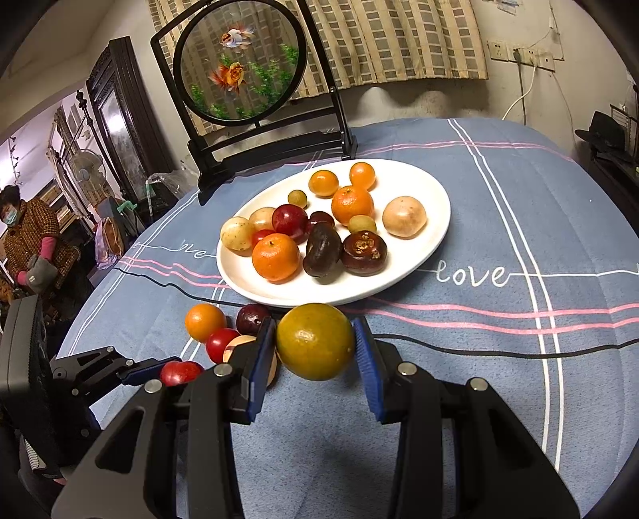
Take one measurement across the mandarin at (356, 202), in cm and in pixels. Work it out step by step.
True size ≈ 4.5 cm
Edge pixels: (331, 210), (372, 198)
Apparent size = sqrt((372 - 331)^2 + (210 - 198)^2) = 43 px
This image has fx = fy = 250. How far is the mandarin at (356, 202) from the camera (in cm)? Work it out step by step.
Distance = focal length * true size / apparent size = 250 * 4.5 / 43 = 26.2 cm
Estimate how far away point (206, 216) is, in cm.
43.6
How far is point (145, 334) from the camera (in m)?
0.238
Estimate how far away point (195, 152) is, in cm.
48.9
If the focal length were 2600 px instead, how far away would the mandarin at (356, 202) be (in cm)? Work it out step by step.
Distance = focal length * true size / apparent size = 2600 * 4.5 / 43 = 272.1 cm
